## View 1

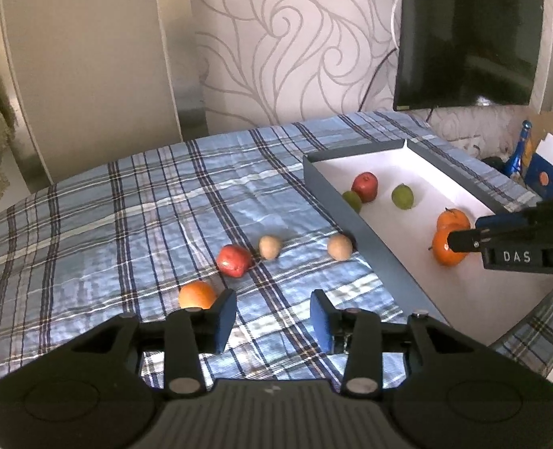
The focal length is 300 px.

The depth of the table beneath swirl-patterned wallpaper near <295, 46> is 56.6 cm.
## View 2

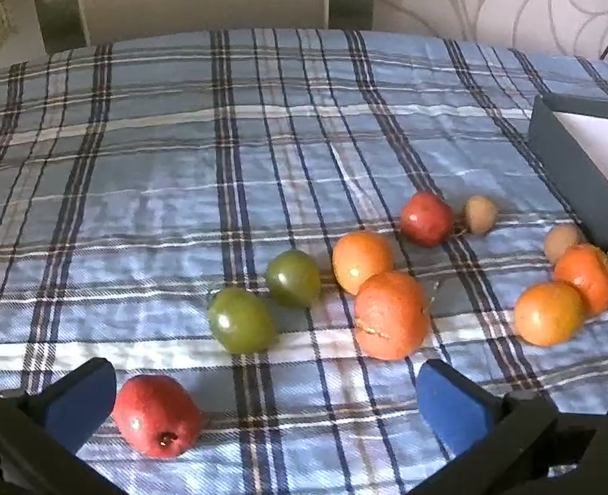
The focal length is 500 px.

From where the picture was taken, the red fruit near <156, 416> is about 17.5 cm away.
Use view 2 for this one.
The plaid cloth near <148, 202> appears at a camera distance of 30.9 cm.
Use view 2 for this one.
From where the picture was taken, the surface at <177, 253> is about 27.6 cm away.
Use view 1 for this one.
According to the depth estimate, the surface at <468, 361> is 6.0 cm from the camera.
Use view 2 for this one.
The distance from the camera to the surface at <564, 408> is 20.2 cm.
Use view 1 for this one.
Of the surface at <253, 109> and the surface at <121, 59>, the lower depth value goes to the surface at <121, 59>.
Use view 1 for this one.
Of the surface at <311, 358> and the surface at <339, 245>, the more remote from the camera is the surface at <339, 245>.
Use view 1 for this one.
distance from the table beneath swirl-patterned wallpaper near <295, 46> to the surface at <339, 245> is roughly 49.3 cm
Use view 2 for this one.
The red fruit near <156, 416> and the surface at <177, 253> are 11.8 cm apart.
